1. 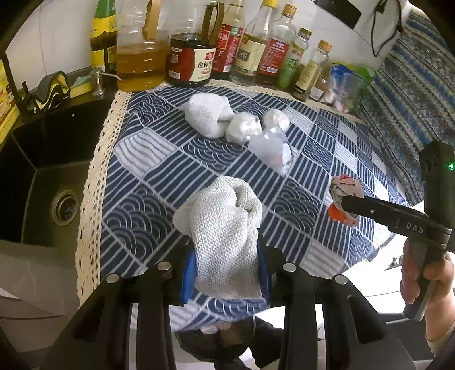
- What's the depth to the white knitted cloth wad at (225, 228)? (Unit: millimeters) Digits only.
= 97
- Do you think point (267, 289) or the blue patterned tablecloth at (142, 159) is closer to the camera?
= point (267, 289)
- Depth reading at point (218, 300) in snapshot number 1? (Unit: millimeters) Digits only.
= 154
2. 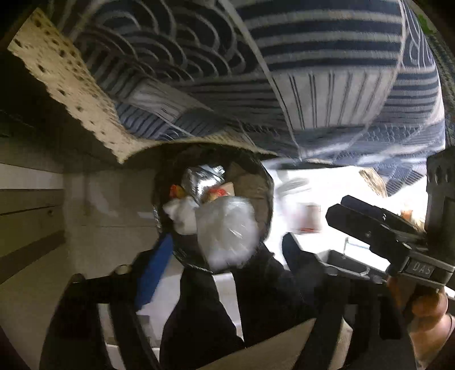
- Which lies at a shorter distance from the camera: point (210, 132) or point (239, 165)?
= point (210, 132)
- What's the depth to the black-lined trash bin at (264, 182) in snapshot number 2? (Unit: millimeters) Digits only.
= 362
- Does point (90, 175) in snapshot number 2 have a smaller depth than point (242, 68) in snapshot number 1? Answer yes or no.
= no
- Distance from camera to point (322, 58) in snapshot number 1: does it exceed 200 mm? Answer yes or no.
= yes
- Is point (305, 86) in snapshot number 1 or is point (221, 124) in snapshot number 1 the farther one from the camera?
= point (305, 86) in snapshot number 1
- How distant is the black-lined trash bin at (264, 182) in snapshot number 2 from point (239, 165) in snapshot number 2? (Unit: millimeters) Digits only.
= 68
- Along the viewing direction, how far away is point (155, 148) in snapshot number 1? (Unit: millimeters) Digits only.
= 230
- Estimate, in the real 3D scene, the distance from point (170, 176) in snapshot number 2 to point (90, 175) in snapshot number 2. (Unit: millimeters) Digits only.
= 646
